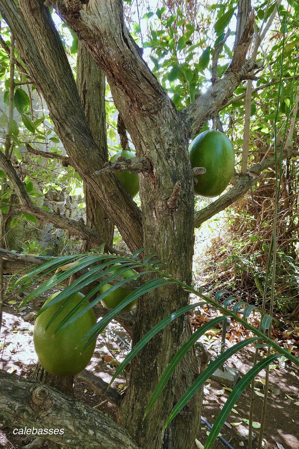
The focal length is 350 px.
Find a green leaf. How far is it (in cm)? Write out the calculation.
Location: (178, 359)
Opposite edges: (143, 419), (217, 316)
Apparent span = √((217 − 143)² + (419 − 316)²) = 127 px
True span ≈ 22.4 cm
Distance = focal length × true span ÷ apparent span = 350 × 22.4 ÷ 127 = 61.7 cm
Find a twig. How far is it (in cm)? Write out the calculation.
Location: (217, 57)
Opposite edges: (212, 83), (228, 28)
Apparent span = √((228 − 212)² + (83 − 28)²) = 57 px
True span ≈ 18.4 cm
Distance = focal length × true span ÷ apparent span = 350 × 18.4 ÷ 57 = 113.0 cm
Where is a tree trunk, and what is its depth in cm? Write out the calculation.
Location: (94, 208)
Opposite edges: (67, 392), (86, 47)
Apparent span = √((86 − 67)² + (392 − 47)²) = 346 px
True span ≈ 136.9 cm
Distance = focal length × true span ÷ apparent span = 350 × 136.9 ÷ 346 = 138.5 cm
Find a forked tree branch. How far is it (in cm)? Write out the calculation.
Location: (226, 81)
Opposite edges: (191, 136), (253, 14)
Apparent span = √((253 − 191)² + (136 − 14)²) = 137 px
True span ≈ 41.5 cm
Distance = focal length × true span ÷ apparent span = 350 × 41.5 ÷ 137 = 106.0 cm
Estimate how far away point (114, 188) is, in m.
1.131
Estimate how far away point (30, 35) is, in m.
1.116
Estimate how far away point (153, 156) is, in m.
0.937
